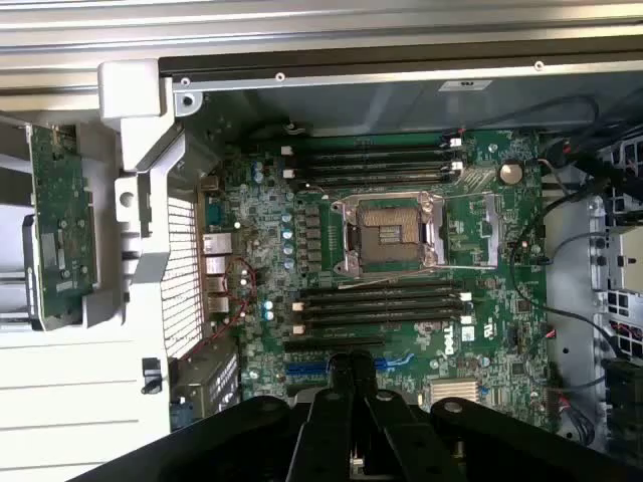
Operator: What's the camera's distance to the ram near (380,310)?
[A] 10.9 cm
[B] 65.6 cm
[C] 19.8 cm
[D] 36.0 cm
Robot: [D]
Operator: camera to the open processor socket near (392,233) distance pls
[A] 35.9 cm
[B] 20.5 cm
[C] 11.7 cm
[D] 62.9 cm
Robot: [A]
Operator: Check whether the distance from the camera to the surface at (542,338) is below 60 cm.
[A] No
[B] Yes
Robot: [B]
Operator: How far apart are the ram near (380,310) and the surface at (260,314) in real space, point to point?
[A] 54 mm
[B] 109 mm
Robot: [B]
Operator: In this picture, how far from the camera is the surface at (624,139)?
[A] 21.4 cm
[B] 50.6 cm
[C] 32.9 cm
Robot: [C]
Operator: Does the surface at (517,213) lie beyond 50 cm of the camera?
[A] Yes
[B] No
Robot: [B]
